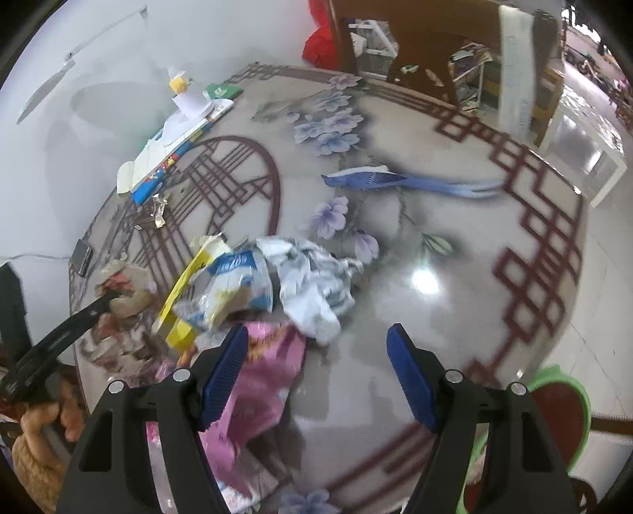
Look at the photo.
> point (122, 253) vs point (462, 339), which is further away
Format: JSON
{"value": "point (122, 253)"}
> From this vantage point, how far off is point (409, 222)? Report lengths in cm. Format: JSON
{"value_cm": 22.3}
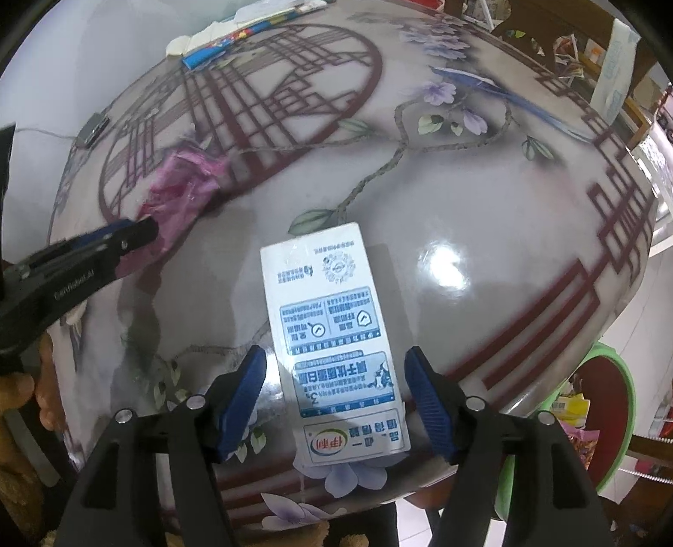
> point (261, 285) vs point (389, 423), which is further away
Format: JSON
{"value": "point (261, 285)"}
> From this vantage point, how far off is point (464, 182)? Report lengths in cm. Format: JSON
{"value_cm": 16.6}
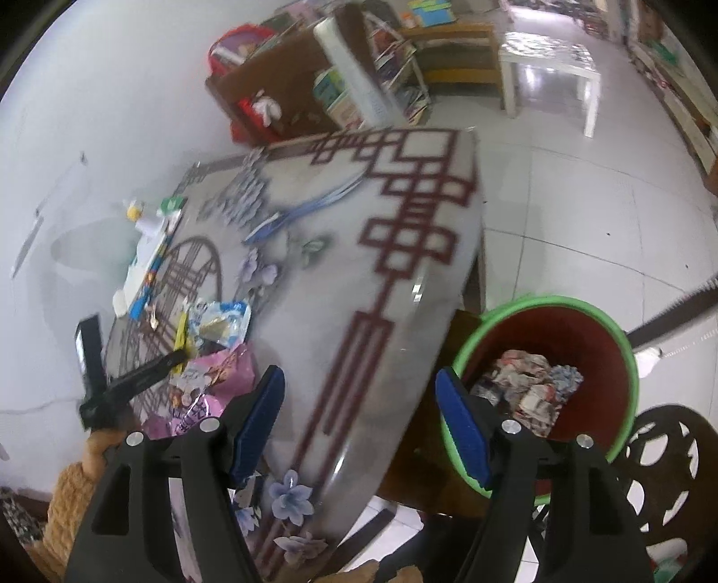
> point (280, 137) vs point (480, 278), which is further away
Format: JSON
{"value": "point (480, 278)"}
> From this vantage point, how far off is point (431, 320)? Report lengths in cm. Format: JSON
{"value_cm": 25.2}
